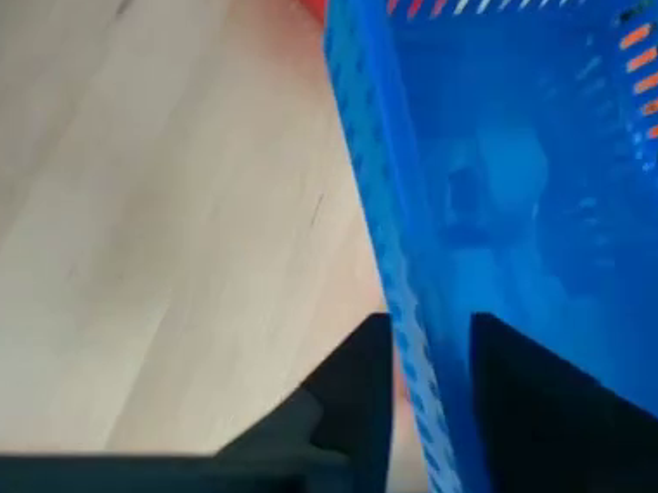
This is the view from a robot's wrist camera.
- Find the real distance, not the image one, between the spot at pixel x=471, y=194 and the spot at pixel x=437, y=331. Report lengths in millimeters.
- Roughly 92 mm in a straight line.
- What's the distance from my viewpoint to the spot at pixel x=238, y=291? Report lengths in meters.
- I'd estimate 0.366 m.
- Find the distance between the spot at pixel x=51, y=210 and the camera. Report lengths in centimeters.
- It's roughly 31.6 cm from the lens.
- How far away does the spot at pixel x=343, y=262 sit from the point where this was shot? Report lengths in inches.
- About 15.9 in.
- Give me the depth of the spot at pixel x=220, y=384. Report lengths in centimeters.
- Close to 36.0 cm.
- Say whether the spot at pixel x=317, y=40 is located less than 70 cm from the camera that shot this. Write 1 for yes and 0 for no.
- 1
